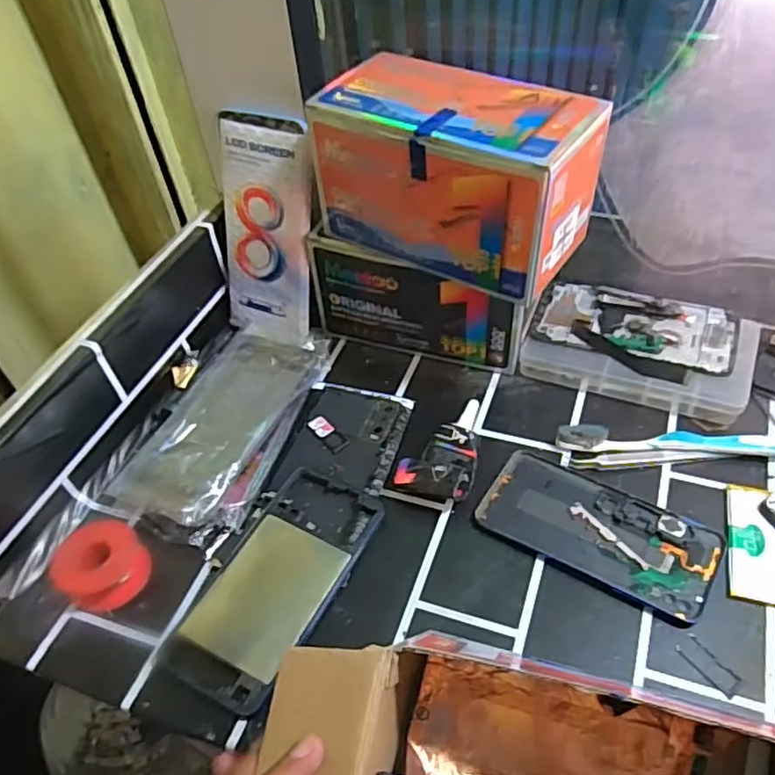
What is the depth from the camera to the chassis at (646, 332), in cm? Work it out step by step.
Opposite edges: (537, 313), (734, 353)
Actual size across the view ≈ 16.1 cm
Apparent size = √((734 - 537)² + (353 - 313)²) = 201 px
Focal length ≈ 620 px
Depth = focal length · actual size / apparent size = 620 · 16.1 / 201 = 49.7 cm
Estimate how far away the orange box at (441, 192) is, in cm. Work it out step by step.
Opposite edges: (305, 112), (599, 177)
Actual size across the view ≈ 20.9 cm
Apparent size = √((599 - 305)² + (177 - 112)²) = 301 px
Depth = focal length · actual size / apparent size = 620 · 20.9 / 301 = 43.0 cm
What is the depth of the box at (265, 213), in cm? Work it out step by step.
Opposite edges: (263, 117), (277, 339)
Actual size across the view ≈ 18.2 cm
Apparent size = √((277 - 263)² + (339 - 117)²) = 222 px
Depth = focal length · actual size / apparent size = 620 · 18.2 / 222 = 50.8 cm
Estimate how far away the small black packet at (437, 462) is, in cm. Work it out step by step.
Opposite edges: (394, 470), (476, 469)
Actual size across the view ≈ 5.9 cm
Apparent size = √((476 - 394)² + (470 - 469)²) = 82 px
Depth = focal length · actual size / apparent size = 620 · 5.9 / 82 = 44.6 cm
